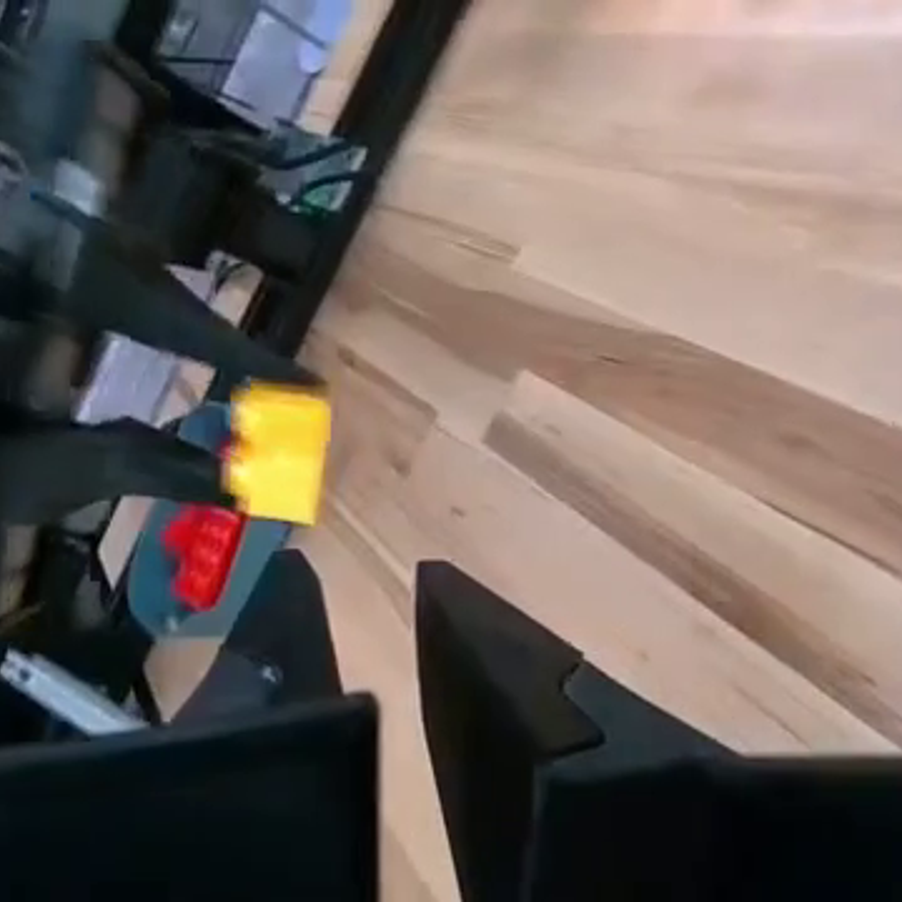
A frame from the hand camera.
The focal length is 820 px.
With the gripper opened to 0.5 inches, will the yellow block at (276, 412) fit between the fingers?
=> No
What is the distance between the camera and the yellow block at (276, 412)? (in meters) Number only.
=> 0.231
